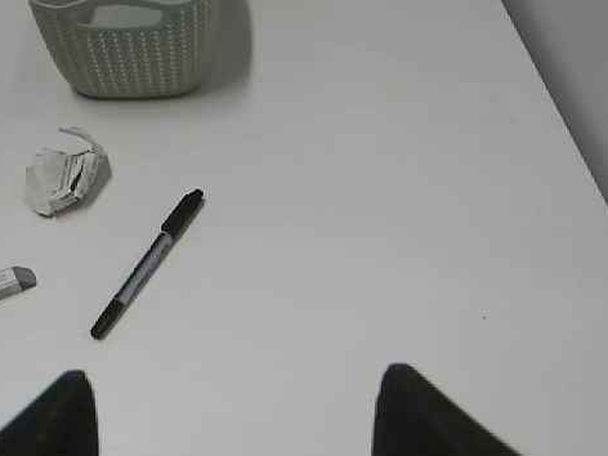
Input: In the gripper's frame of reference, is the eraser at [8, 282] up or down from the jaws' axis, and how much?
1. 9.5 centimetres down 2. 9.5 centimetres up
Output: 1. 9.5 centimetres down
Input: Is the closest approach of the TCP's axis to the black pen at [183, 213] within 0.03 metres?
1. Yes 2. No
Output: 2. No
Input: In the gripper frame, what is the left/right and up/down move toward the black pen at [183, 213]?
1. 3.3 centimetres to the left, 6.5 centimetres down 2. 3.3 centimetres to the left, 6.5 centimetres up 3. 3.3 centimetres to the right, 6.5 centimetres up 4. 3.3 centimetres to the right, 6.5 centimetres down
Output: 1. 3.3 centimetres to the left, 6.5 centimetres down
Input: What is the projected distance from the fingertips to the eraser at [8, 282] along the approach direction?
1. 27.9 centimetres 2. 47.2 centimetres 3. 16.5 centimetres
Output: 1. 27.9 centimetres
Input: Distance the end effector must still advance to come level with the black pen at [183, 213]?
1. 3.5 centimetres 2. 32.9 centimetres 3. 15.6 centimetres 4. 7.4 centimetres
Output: 2. 32.9 centimetres
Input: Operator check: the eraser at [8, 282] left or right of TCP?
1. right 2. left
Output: 2. left
